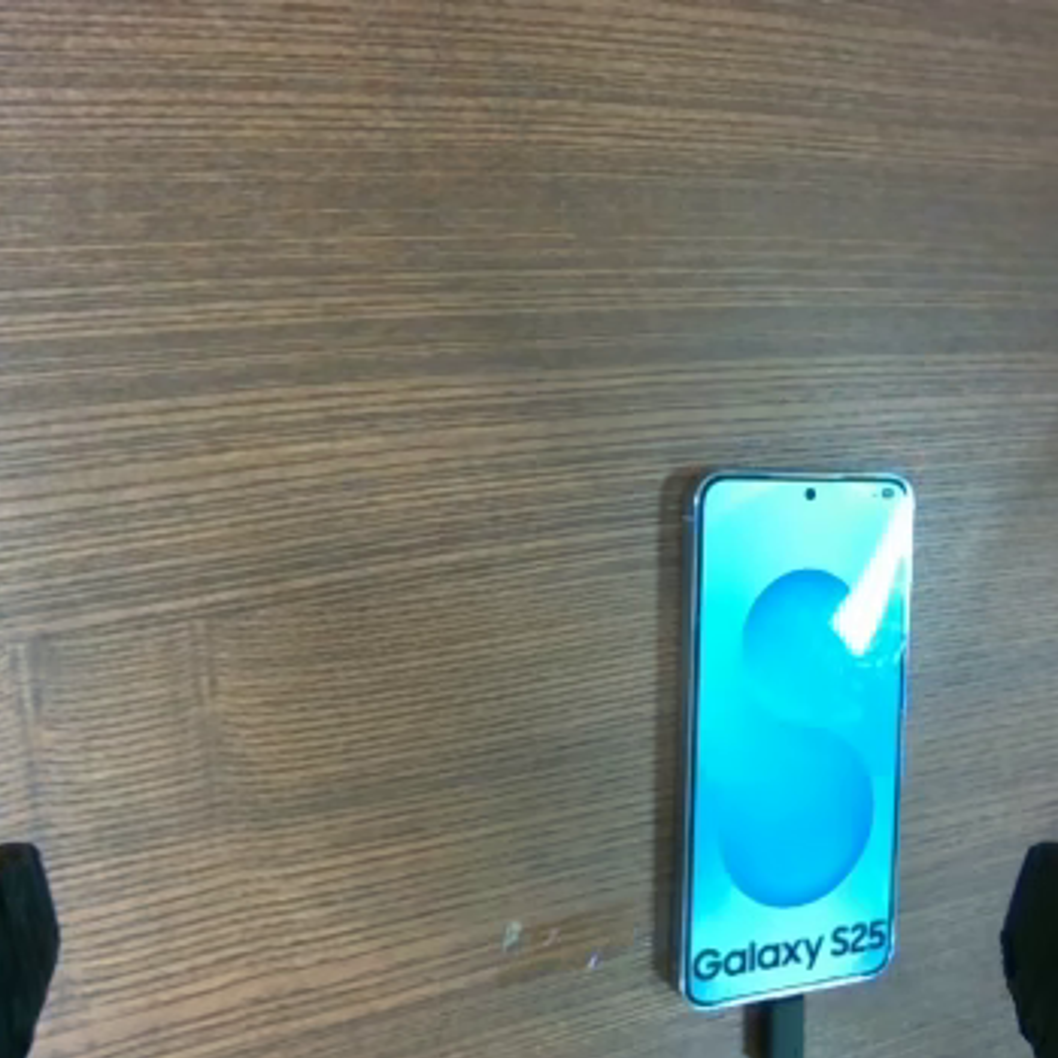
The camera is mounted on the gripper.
The real-world length of the phone at (801, 535) comes to approximately 14 centimetres.
